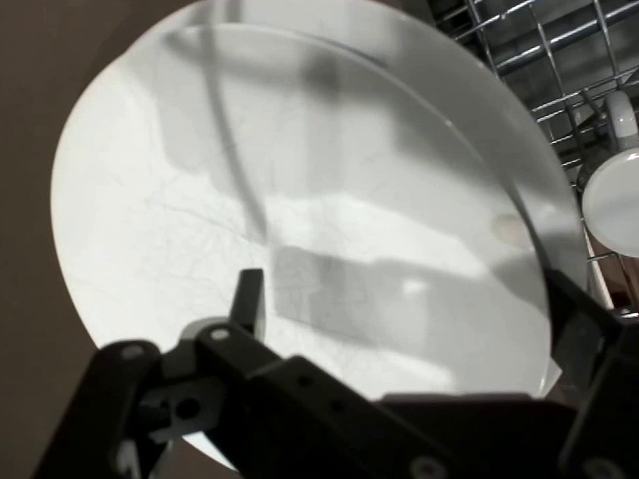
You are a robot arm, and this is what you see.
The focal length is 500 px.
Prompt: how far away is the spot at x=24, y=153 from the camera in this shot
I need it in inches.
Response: 9.5 inches.

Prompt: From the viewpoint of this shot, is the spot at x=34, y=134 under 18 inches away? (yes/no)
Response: Yes

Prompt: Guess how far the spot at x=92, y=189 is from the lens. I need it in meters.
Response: That's 0.203 meters.

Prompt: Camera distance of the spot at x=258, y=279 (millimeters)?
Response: About 147 millimeters from the camera.

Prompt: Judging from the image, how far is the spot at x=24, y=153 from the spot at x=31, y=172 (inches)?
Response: It comes to 0.4 inches.

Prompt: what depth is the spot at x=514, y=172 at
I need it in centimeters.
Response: Close to 14.7 centimeters.

